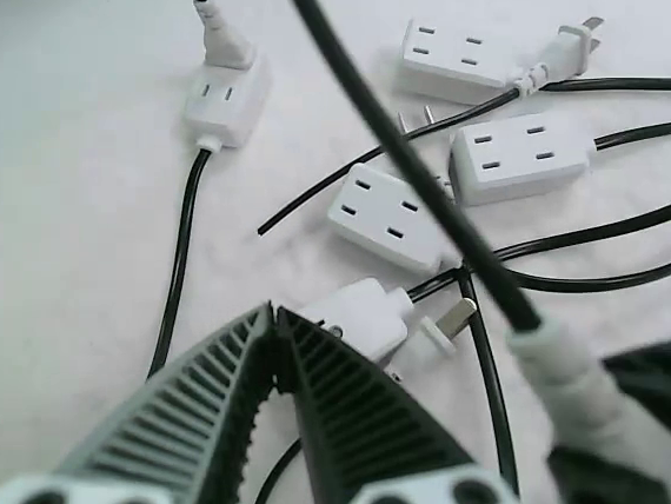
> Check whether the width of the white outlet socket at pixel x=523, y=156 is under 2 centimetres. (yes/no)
No
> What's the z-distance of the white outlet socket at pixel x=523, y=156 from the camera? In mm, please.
219
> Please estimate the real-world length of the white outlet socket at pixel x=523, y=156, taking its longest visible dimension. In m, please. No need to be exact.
0.06
